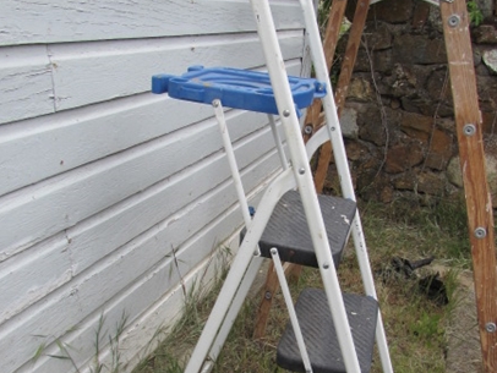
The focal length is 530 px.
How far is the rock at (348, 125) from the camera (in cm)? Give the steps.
Edges: (347, 107), (350, 138)
Physical size ≈ 22.1 cm
Size in pixels = sqrt((350 - 347)^2 + (138 - 107)^2) = 31 px
Distance from the camera = focal length * physical size / size in pixels = 530 * 22.1 / 31 = 377.8 cm
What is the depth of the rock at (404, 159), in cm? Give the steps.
Edges: (385, 163), (422, 149)
Physical size ≈ 27.7 cm
Size in pixels = sqrt((422 - 385)^2 + (163 - 149)^2) = 40 px
Distance from the camera = focal length * physical size / size in pixels = 530 * 27.7 / 40 = 367.0 cm
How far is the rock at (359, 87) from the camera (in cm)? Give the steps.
Edges: (363, 74), (363, 101)
Physical size ≈ 18.4 cm
Size in pixels = 101 - 74 = 27 px
Distance from the camera = focal length * physical size / size in pixels = 530 * 18.4 / 27 = 361.2 cm
